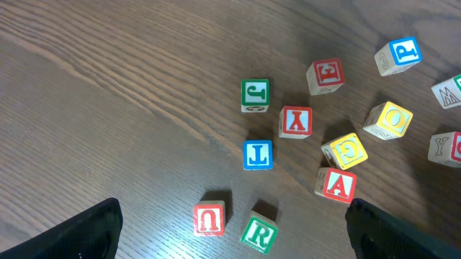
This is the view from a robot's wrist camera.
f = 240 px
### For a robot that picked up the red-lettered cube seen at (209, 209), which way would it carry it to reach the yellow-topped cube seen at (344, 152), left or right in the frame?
right

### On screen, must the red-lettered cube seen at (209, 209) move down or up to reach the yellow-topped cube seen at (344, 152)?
up

